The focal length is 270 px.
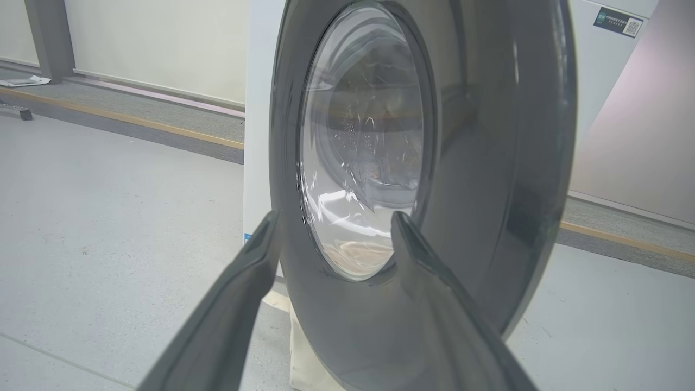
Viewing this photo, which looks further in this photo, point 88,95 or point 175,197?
point 88,95

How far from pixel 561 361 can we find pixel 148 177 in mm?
1530

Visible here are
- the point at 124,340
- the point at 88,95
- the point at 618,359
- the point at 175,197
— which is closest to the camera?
the point at 124,340

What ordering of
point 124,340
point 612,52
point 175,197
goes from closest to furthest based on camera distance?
point 612,52
point 124,340
point 175,197

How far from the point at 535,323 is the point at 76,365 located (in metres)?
1.117

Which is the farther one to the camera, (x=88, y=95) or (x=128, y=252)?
(x=88, y=95)

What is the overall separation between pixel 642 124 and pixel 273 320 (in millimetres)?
1829

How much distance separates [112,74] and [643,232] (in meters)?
2.767

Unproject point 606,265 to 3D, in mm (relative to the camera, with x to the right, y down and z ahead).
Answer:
(1121, 330, 1093)

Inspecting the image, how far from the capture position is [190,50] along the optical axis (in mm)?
1189

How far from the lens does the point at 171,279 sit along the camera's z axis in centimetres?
68.0

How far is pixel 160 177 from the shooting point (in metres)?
1.094

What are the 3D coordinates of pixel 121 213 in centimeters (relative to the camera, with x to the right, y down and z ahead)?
(-75.3, 8.2, 86.4)

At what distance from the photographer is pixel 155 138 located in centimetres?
123.2

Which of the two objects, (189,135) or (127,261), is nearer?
(127,261)

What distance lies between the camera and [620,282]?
1009 millimetres

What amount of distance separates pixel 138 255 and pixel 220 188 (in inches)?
16.39

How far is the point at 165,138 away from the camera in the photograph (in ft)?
4.018

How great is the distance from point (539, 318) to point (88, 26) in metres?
2.244

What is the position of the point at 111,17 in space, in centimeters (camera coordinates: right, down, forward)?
(-110.5, -80.7, 117.2)

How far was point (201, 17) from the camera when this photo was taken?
1107 mm

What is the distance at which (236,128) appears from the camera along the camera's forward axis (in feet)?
4.081

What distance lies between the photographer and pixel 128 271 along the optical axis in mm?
676
